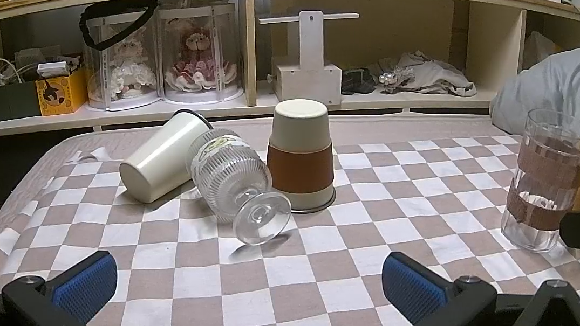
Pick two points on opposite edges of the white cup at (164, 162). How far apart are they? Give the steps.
True size ≈ 12.3 cm
Endpoints: (130, 194), (208, 122)
Size in the image = √((208 − 130)² + (194 − 122)²) = 106 px
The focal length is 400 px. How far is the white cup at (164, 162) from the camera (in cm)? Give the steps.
Depth = focal length × true size / size in the image = 400 × 12.3 / 106 = 46.4 cm
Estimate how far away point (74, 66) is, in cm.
88.9
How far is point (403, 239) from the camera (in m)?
0.372
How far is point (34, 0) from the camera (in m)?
0.694
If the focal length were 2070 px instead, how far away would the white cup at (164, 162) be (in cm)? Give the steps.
Depth = focal length × true size / size in the image = 2070 × 12.3 / 106 = 240.2 cm
